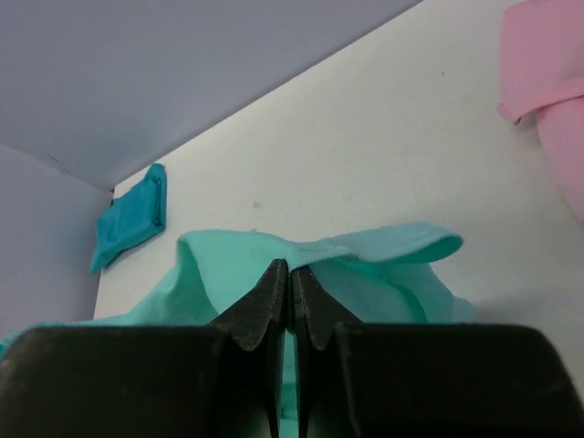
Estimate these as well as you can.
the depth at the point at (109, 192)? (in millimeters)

1020 millimeters

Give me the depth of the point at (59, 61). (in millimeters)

646 millimeters

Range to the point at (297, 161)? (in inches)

24.9 inches

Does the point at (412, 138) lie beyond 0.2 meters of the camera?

Yes

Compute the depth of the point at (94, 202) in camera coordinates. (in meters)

0.970 meters

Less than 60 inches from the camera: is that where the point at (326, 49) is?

Yes

